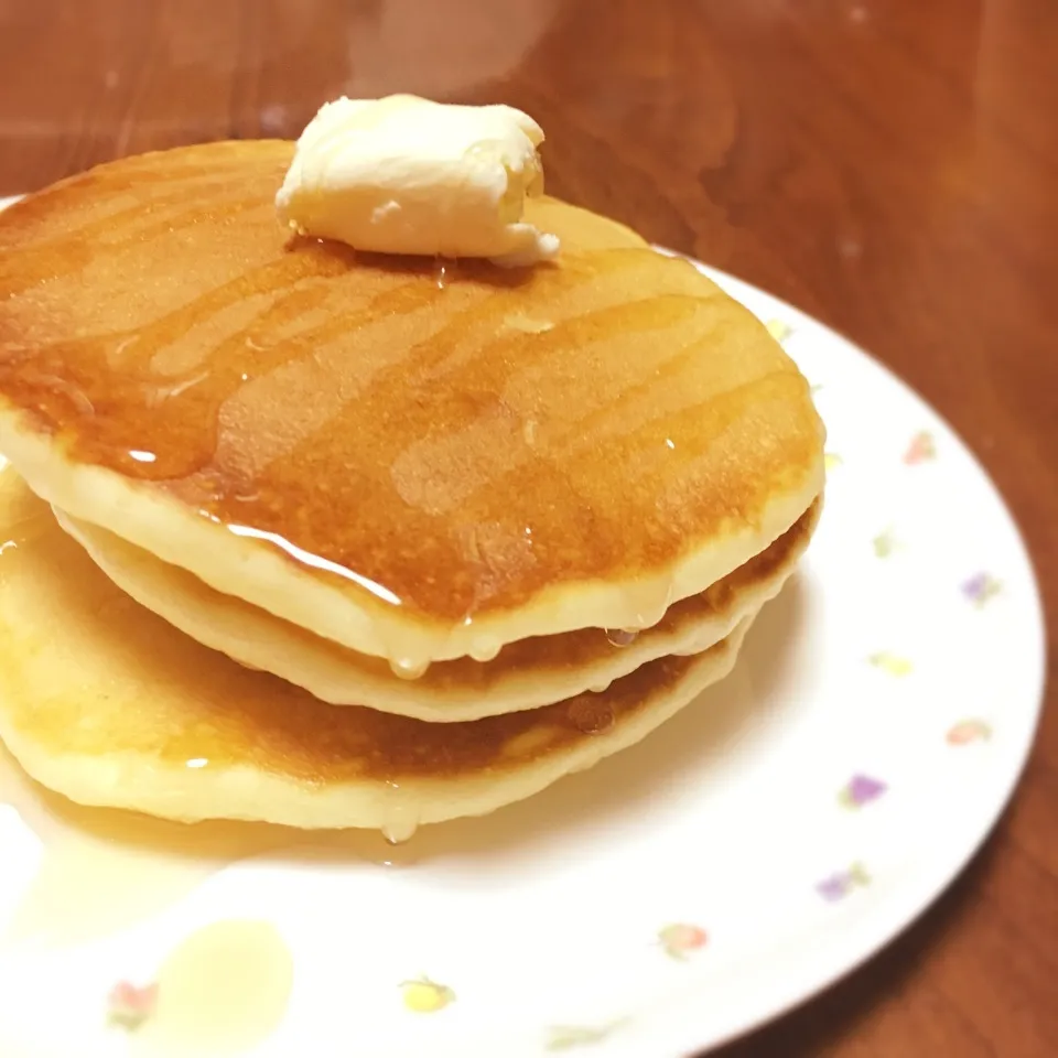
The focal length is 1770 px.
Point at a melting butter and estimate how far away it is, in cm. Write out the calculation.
Pixel: (419, 179)
Edge pixels: (291, 168), (542, 190)
Apparent span = √((542 - 291)² + (190 - 168)²) = 252 px
True span ≈ 3.2 cm
Distance = focal length · true span / apparent span = 1770 · 3.2 / 252 = 22.5 cm
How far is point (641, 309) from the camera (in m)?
0.237
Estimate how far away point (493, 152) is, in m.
0.223
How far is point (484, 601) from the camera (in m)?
0.195
